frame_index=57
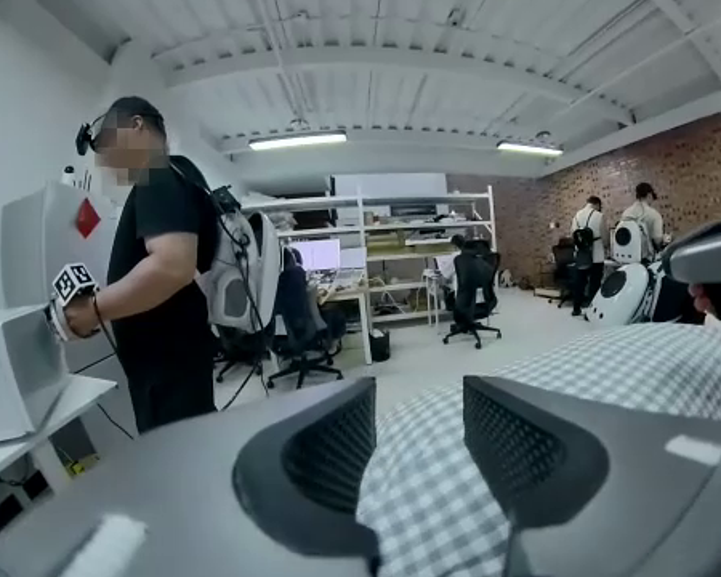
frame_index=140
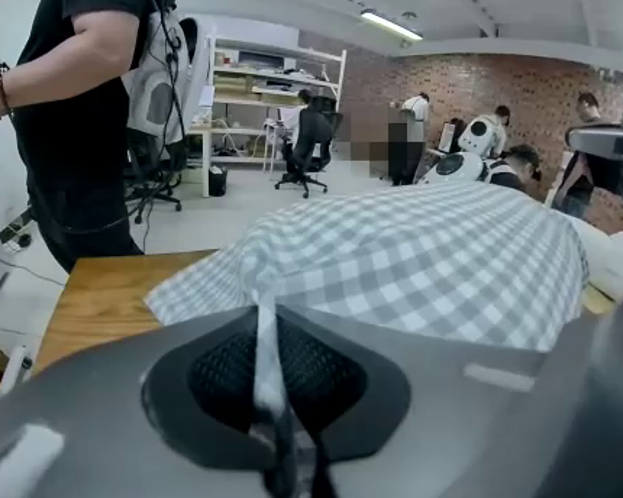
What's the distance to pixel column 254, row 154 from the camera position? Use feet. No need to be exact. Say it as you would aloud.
Eight feet

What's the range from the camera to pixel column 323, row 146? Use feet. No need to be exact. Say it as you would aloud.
Seven feet

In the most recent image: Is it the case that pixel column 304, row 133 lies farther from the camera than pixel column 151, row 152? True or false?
True

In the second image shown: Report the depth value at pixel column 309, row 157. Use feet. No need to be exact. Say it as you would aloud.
Seven feet

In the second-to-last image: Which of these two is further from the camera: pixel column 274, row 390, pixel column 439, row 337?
Pixel column 439, row 337

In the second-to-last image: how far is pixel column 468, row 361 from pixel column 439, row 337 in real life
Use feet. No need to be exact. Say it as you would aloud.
Two feet

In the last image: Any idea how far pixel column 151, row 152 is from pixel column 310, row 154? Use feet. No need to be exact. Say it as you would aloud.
Five feet

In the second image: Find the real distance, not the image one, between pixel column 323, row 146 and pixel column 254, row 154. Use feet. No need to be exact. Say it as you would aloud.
Three feet

